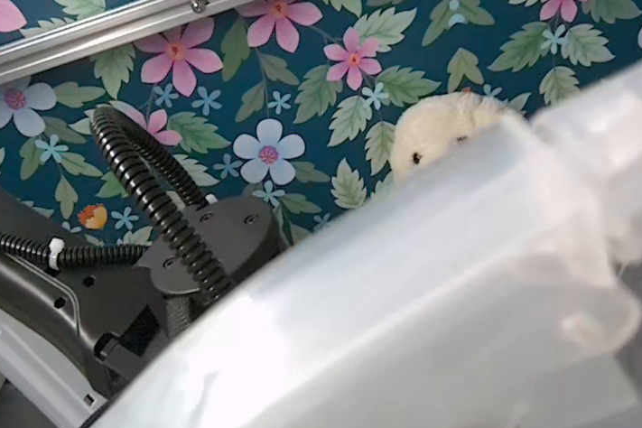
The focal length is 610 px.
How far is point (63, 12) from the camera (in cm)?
63.5
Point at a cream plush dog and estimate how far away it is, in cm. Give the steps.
Pixel: (445, 117)
Opposite edges: (391, 152), (483, 95)
Apparent size = √((483 − 391)² + (152 − 95)²) = 108 px
Physical size ≈ 11.3 cm
Distance = focal length × physical size ÷ apparent size = 610 × 11.3 ÷ 108 = 63.8 cm
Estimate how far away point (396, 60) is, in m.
0.694
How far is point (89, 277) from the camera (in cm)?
37.3
